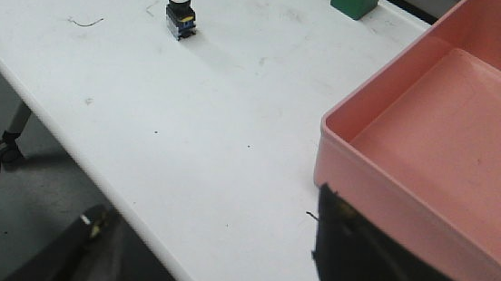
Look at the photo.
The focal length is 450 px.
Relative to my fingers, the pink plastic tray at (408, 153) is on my right.
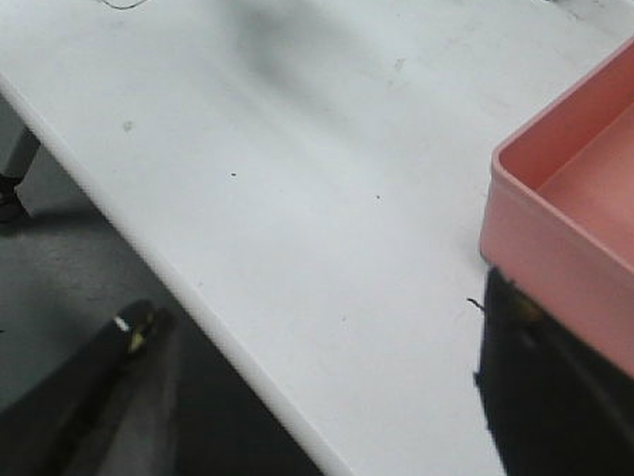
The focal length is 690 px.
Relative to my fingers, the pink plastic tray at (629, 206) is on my right.
